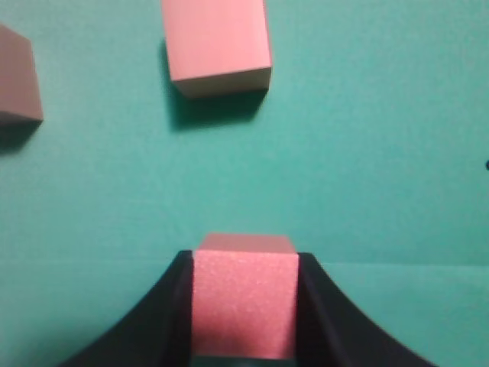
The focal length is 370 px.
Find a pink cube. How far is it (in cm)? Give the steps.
Location: (218, 42)
Endpoints: (167, 50), (268, 38)
Apparent size = sqrt((268 - 167)^2 + (50 - 38)^2) = 102 px
Actual size: about 2.9 cm
Depth = focal length * actual size / apparent size = 370 * 2.9 / 102 = 10.5 cm
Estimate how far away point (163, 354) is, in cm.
7.7
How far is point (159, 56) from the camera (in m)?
0.14
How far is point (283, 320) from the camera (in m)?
0.11
